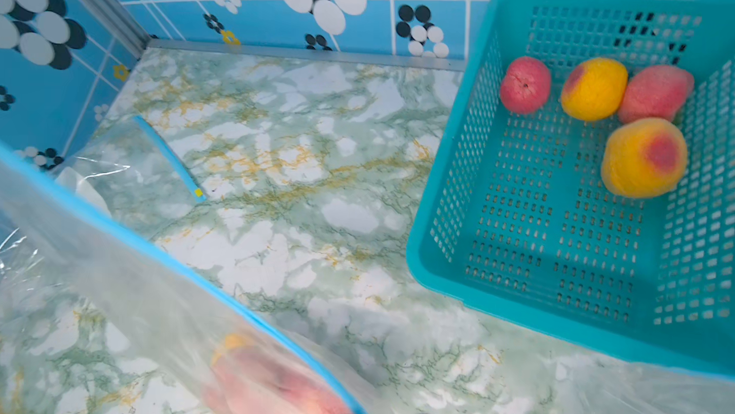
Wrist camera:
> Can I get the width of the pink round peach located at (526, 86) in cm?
6 centimeters
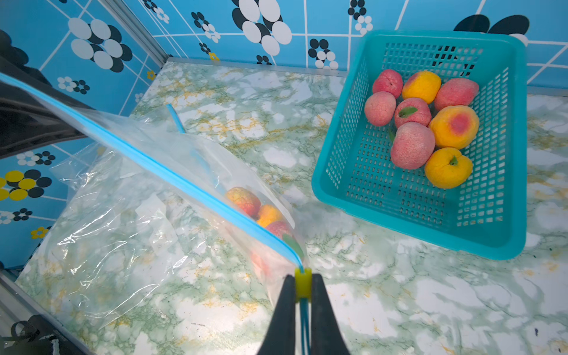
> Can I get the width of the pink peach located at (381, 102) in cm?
6 centimeters
